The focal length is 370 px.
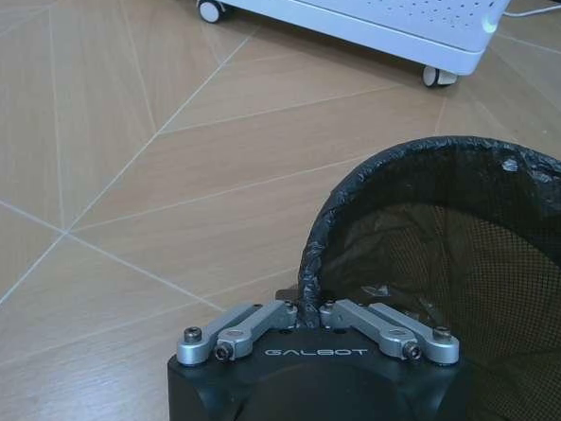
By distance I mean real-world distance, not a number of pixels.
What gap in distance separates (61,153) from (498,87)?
0.770 metres

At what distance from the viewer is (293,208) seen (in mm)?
516

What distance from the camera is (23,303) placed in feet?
1.382

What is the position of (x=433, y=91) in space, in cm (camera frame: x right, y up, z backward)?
(28.3, 22.1, -68.0)

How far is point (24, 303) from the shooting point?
0.421 metres

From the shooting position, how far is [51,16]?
73.8 cm

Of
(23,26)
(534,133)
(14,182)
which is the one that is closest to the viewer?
(14,182)

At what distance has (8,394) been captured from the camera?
0.372 m

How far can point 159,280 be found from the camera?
44.7 centimetres

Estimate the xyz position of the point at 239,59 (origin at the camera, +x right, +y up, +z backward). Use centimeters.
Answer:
(-7.6, 28.4, -69.6)

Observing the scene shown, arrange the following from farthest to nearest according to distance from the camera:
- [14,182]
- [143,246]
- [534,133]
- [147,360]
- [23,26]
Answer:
[23,26]
[534,133]
[14,182]
[143,246]
[147,360]

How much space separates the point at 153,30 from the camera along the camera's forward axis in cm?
72.8

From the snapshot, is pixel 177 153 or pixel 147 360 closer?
pixel 147 360

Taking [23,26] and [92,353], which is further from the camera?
[23,26]

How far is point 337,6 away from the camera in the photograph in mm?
614

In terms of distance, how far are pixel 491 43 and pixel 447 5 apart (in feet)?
1.066

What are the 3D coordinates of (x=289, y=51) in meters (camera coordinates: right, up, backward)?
(0.018, 0.309, -0.719)

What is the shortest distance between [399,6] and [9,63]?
668 mm

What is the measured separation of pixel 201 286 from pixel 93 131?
314 mm

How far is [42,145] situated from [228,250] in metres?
0.332

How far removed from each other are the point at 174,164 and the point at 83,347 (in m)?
0.266

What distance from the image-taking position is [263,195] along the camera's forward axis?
525mm

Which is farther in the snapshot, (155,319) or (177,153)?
(177,153)
